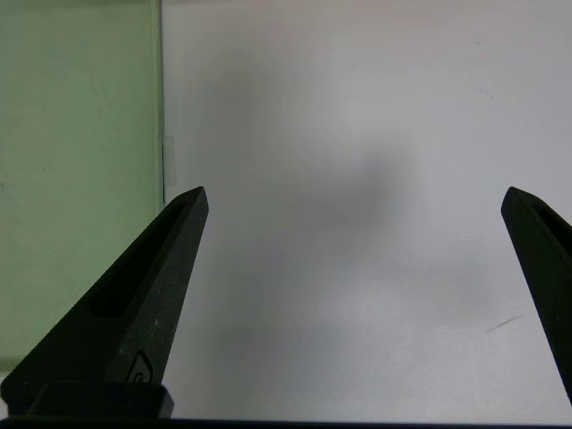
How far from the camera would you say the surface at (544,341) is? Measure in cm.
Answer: 20.9
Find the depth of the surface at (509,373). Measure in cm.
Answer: 21.1
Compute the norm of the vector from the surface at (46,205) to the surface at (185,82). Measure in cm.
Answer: 11.7
